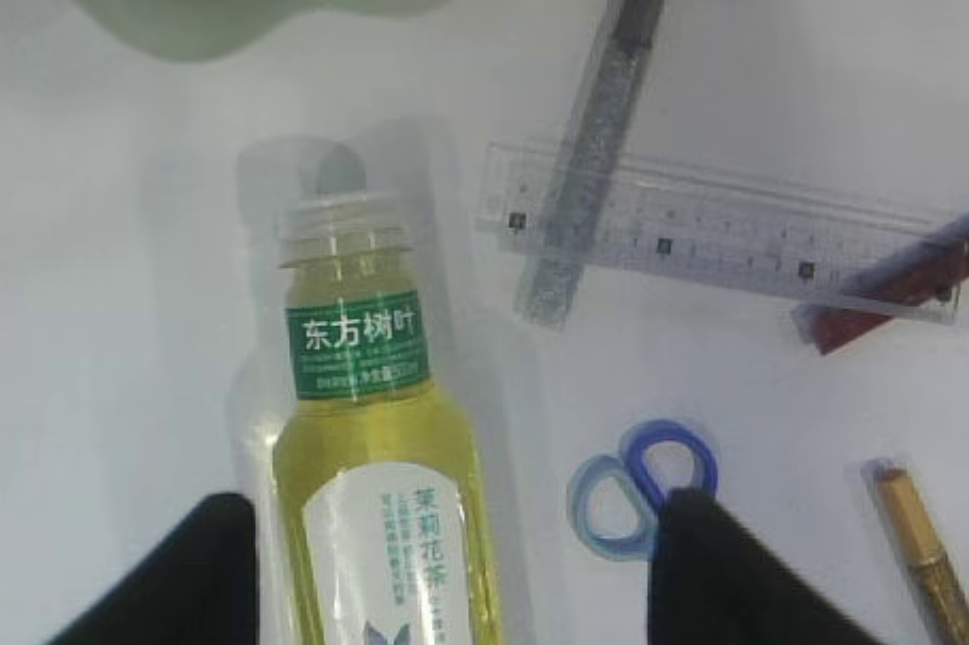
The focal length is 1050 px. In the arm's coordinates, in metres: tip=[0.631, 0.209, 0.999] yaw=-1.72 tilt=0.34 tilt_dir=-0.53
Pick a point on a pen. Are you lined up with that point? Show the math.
Pen: at (925, 552)
Where the gripper would land: (362, 368)
Gap right in the picture ≈ 0.197 m
Gap up in the picture ≈ -0.070 m
Picture right, in the arm's axes = (cos(yaw), sin(yaw)) = (cos(-1.72), sin(-1.72)) = (-0.149, -0.989)
Picture up, in the arm's axes = (-sin(yaw), cos(yaw)) = (0.989, -0.149)
Move = gap right × picture right + gap up × picture up = 0.197 × (-0.149, -0.989) + (-0.070) × (0.989, -0.149) = (-0.099, -0.184) m
Goal = tip + move = (0.631, 0.209) + (-0.099, -0.184) = (0.532, 0.025) m
Distance to move = √((-0.099)² + (-0.184)²) = 0.209 m
Lined up (within 0.02 m)? 0.209 ≥ 0.02, so no
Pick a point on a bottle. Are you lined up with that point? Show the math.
Bottle: at (375, 456)
Where the gripper would land: (362, 368)
Gap right in the picture ≈ 0.003 m
Gap up in the picture ≈ -0.023 m
Picture right, in the arm's axes = (cos(yaw), sin(yaw)) = (cos(-1.72), sin(-1.72)) = (-0.149, -0.989)
Picture up, in the arm's axes = (-sin(yaw), cos(yaw)) = (0.989, -0.149)
Move = gap right × picture right + gap up × picture up = 0.003 × (-0.149, -0.989) + (-0.023) × (0.989, -0.149) = (-0.023, 0.000) m
Goal = tip + move = (0.631, 0.209) + (-0.023, 0.000) = (0.608, 0.209) m
Distance to move = √((-0.023)² + 0.000²) = 0.023 m
Lined up (within 0.02 m)? 0.023 ≥ 0.02, so no
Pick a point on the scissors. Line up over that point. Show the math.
Scissors: at (631, 471)
Where the gripper would land: (362, 368)
Gap right in the picture ≈ 0.094 m
Gap up in the picture ≈ -0.041 m
Picture right, in the arm's axes = (cos(yaw), sin(yaw)) = (cos(-1.72), sin(-1.72)) = (-0.149, -0.989)
Picture up, in the arm's axes = (-sin(yaw), cos(yaw)) = (0.989, -0.149)
Move = gap right × picture right + gap up × picture up = 0.094 × (-0.149, -0.989) + (-0.041) × (0.989, -0.149) = (-0.055, -0.087) m
Goal = tip + move = (0.631, 0.209) + (-0.055, -0.087) = (0.576, 0.122) m
Distance to move = √((-0.055)² + (-0.087)²) = 0.103 m
Lined up already (within 0.02 m)? 0.103 ≥ 0.02, so no
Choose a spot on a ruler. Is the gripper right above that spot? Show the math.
Ruler: at (725, 228)
Where the gripper would land: (362, 368)
Gap right in the picture ≈ 0.127 m
Gap up in the picture ≈ 0.041 m
Picture right, in the arm's axes = (cos(yaw), sin(yaw)) = (cos(-1.72), sin(-1.72)) = (-0.149, -0.989)
Picture up, in the arm's axes = (-sin(yaw), cos(yaw)) = (0.989, -0.149)
Move = gap right × picture right + gap up × picture up = 0.127 × (-0.149, -0.989) + 0.041 × (0.989, -0.149) = (0.022, -0.132) m
Goal = tip + move = (0.631, 0.209) + (0.022, -0.132) = (0.653, 0.077) m
Distance to move = √(0.022² + (-0.132)²) = 0.134 m
Lined up (within 0.02 m)? 0.134 ≥ 0.02, so no
